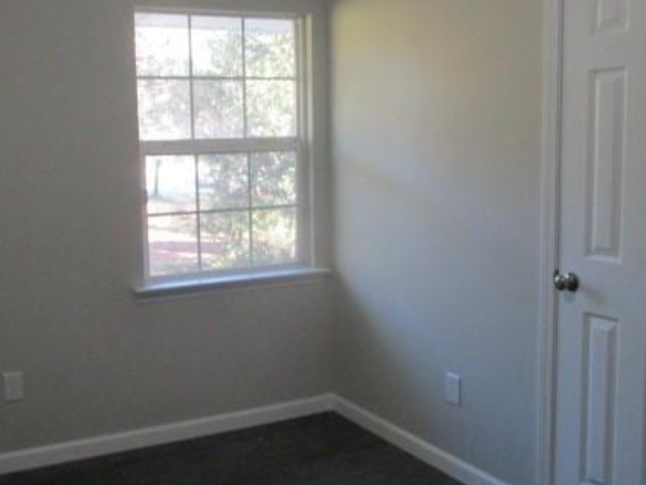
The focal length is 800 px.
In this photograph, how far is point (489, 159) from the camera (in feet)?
10.1

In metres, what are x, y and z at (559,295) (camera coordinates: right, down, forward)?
(0.81, 0.18, 2.83)

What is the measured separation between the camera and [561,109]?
275 cm

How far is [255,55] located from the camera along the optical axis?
3872 mm

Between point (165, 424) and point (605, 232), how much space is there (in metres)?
2.17

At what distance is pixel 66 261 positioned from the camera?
11.3 ft

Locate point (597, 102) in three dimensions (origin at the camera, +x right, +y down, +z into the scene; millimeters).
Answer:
(876, -447, 2635)

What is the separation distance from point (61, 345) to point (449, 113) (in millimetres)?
1927

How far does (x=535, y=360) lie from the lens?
9.69 ft

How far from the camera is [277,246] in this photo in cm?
404

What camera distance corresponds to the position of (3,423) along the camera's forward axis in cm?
339

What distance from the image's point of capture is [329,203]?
4081mm

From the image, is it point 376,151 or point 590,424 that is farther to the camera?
point 376,151

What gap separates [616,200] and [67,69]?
2.23 meters

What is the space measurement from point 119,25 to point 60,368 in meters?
1.53

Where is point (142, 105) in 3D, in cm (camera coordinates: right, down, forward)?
(-82, -62, 361)

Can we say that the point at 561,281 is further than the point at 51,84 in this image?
No

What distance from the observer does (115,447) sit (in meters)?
3.63

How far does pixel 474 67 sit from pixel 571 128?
536 millimetres

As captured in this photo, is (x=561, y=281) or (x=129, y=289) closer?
(x=561, y=281)

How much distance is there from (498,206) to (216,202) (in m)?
1.40
